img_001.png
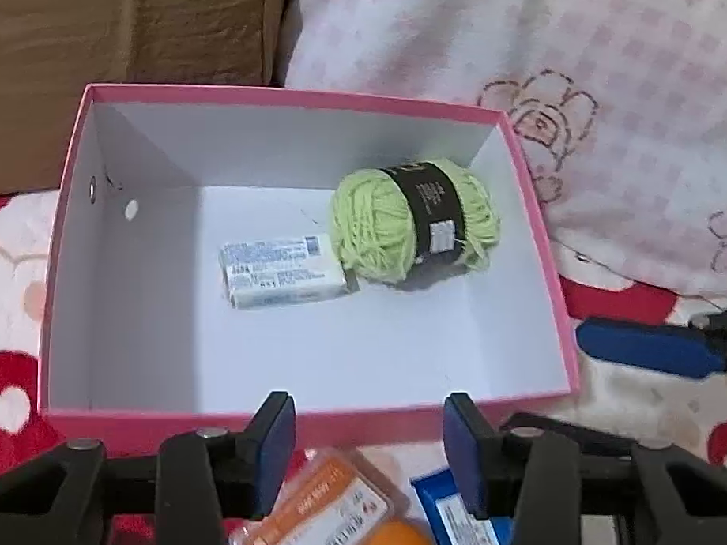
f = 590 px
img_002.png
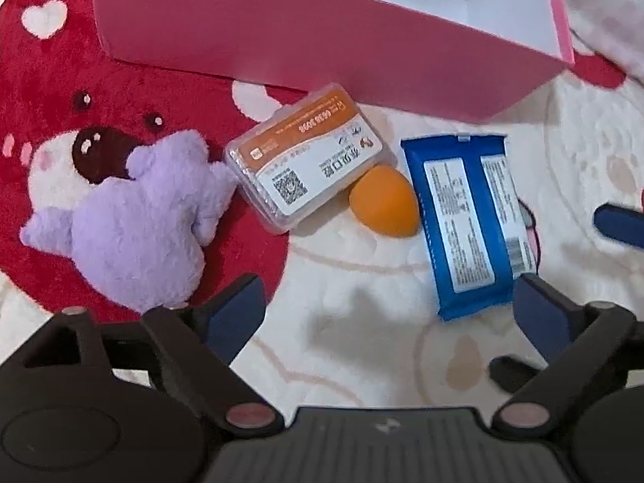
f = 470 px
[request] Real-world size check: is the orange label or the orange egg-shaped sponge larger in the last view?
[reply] orange label
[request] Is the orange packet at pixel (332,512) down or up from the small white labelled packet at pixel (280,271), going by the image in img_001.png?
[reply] down
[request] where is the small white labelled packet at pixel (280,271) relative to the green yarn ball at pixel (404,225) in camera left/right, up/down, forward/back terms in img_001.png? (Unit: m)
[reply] left by 0.080, down by 0.029 and forward by 0.016
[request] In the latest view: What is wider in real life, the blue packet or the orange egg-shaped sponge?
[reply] blue packet
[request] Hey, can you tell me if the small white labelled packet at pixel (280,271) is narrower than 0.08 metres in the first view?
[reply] yes
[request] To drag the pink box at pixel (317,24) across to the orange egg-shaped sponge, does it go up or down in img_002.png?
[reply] down
